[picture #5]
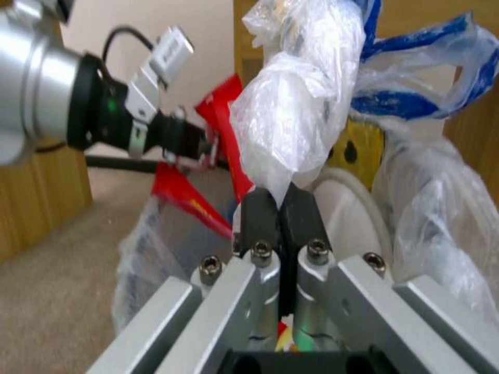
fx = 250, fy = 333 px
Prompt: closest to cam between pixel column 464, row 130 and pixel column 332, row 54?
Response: Pixel column 332, row 54.

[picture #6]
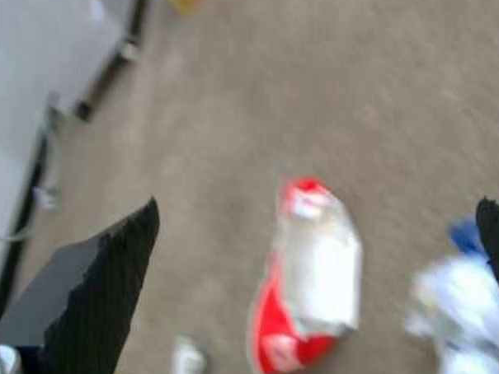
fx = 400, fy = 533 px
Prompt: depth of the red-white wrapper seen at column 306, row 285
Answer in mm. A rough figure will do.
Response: About 358 millimeters.

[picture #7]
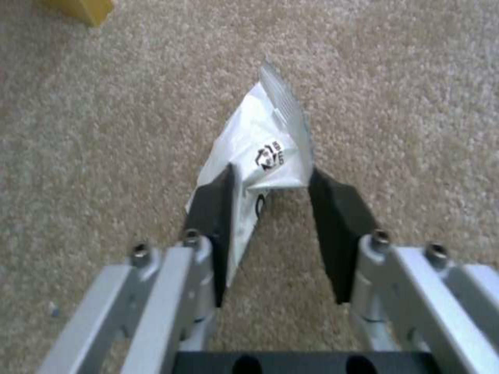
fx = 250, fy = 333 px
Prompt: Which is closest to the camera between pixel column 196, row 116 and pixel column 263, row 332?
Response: Pixel column 263, row 332.

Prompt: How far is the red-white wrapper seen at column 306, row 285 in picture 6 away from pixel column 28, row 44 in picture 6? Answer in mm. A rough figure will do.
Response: About 1065 millimeters.

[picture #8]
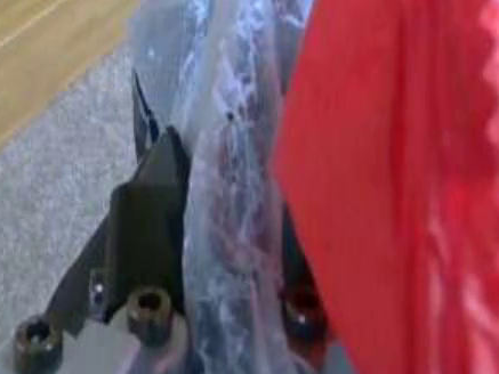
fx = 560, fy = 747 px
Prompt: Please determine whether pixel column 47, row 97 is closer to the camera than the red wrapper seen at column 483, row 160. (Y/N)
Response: N.

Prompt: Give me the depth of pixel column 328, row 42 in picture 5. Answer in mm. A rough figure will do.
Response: About 134 millimeters.

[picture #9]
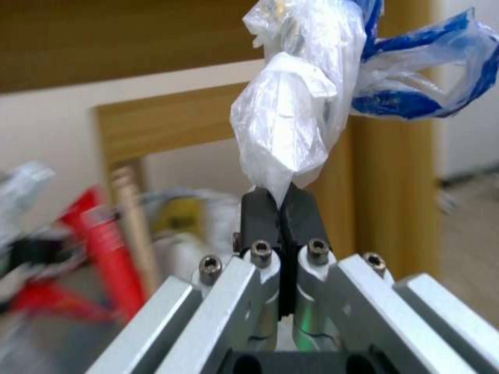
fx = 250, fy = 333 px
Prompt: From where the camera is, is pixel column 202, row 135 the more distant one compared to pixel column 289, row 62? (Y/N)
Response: Y.

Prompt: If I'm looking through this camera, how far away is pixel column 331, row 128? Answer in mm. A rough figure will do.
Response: About 133 millimeters.

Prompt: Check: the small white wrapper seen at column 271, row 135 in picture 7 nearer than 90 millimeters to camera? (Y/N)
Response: N.

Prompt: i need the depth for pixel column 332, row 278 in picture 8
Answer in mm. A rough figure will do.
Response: About 91 millimeters.

